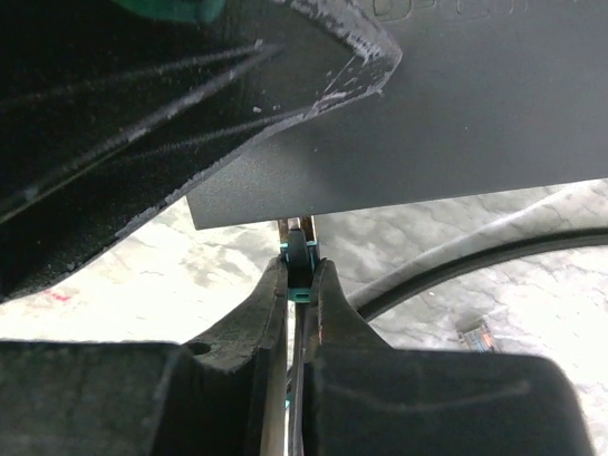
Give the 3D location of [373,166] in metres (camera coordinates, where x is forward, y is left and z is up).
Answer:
(0.116, -0.018, 0.016)

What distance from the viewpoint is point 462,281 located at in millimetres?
157

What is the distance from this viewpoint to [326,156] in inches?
4.55

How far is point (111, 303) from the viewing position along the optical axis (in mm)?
176

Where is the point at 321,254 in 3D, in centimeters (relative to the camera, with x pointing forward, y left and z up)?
(15.8, -0.6, -0.9)

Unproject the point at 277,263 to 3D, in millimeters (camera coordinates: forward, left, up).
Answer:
(136, 8, -11)

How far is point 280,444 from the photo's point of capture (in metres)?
0.089

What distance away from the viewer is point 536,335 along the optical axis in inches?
6.45

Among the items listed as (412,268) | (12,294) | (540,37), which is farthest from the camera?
(412,268)

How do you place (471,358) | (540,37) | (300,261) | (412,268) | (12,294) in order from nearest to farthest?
(471,358), (12,294), (540,37), (300,261), (412,268)

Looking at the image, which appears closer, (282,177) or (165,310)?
(282,177)

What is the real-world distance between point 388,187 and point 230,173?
4.3cm

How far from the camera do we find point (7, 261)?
0.208ft

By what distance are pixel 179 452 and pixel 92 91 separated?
1.59 inches

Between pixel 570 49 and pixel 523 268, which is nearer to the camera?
pixel 570 49

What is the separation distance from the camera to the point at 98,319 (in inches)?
7.10

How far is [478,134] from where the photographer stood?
0.362 ft

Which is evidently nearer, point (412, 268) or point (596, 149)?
point (596, 149)

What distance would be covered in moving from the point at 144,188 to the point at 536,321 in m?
0.149

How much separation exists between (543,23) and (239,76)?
81 mm

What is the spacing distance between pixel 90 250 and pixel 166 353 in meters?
0.040

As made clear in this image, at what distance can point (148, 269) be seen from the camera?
168 millimetres
